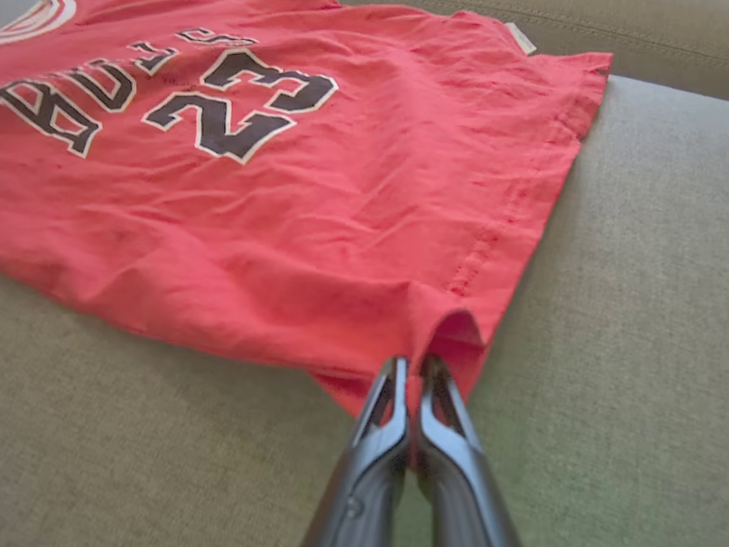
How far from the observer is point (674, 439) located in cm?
13.6

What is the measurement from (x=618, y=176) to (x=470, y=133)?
75mm

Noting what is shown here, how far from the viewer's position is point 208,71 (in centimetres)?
28.8

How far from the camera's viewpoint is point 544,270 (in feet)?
0.595

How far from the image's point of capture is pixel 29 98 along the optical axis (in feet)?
0.838

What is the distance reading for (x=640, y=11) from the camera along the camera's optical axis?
422 millimetres

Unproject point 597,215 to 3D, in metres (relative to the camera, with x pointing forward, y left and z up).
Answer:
(0.201, -0.104, 0.026)

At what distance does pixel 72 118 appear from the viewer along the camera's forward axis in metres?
0.255

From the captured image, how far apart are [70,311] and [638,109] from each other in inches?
12.09

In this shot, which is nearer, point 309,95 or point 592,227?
point 592,227

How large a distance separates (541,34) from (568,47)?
0.028m

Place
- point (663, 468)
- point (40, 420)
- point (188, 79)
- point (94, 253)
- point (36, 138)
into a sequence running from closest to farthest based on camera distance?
point (663, 468)
point (40, 420)
point (94, 253)
point (36, 138)
point (188, 79)

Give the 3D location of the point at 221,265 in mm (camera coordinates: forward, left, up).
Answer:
(180, 54, 3)

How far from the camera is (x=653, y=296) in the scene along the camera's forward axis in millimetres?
171

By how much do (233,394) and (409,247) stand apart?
0.269ft

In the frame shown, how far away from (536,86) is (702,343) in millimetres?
164

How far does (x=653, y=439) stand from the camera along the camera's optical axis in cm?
13.7

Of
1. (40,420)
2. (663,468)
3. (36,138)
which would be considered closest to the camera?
(663,468)

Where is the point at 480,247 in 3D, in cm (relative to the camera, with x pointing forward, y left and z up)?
(17.5, -4.4, 1.0)

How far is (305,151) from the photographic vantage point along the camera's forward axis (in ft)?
0.741

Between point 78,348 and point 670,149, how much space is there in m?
0.289

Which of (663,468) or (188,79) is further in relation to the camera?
(188,79)

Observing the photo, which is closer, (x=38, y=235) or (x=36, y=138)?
(x=38, y=235)
